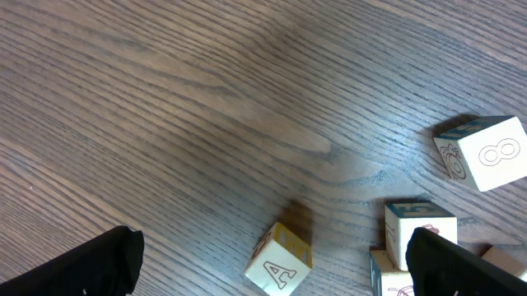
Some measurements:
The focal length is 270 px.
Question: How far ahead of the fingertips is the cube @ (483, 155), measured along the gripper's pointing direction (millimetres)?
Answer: 51 mm.

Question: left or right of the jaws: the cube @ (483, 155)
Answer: For the cube @ (483, 155), it's right.

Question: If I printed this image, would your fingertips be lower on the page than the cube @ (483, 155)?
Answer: Yes.

